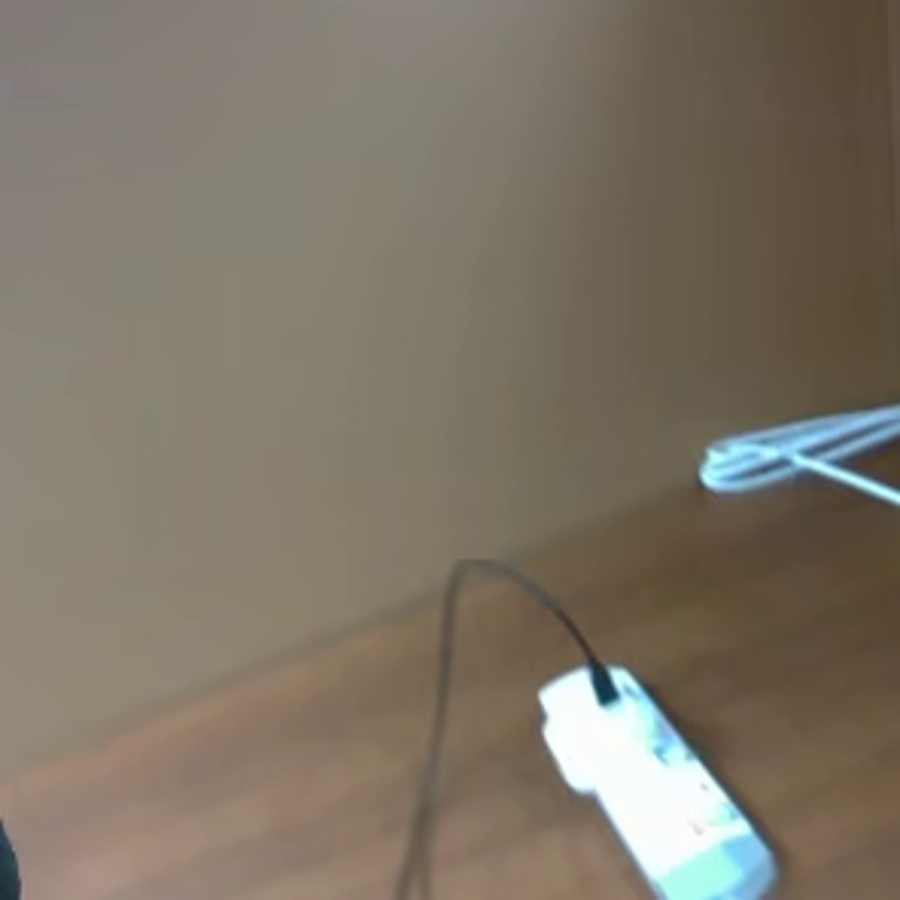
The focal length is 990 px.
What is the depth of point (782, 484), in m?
0.86
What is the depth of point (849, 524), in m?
0.79
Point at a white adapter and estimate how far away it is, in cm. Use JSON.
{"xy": [624, 755], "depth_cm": 61.1}
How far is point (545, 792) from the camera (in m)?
0.66
